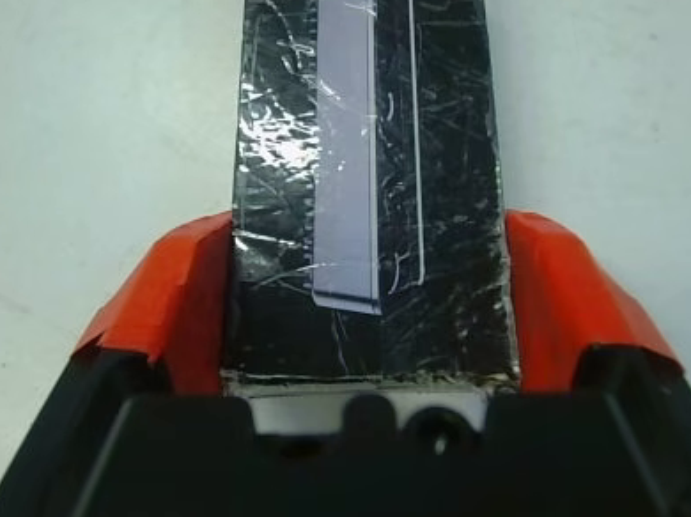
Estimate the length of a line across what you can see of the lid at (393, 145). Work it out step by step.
Actual size ≈ 5.6 cm
Edge pixels: (238, 150), (497, 142)
Apparent size = √((497 − 238)² + (150 − 142)²) = 259 px
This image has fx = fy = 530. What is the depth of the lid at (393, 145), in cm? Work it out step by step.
Distance from the camera = focal length × actual size ÷ apparent size = 530 × 5.6 ÷ 259 = 11.5 cm
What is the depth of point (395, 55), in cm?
12.1
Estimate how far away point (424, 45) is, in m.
0.12
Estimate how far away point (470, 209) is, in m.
0.11
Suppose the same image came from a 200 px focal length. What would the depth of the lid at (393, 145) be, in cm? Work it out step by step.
Distance from the camera = focal length × actual size ÷ apparent size = 200 × 5.6 ÷ 259 = 4.3 cm
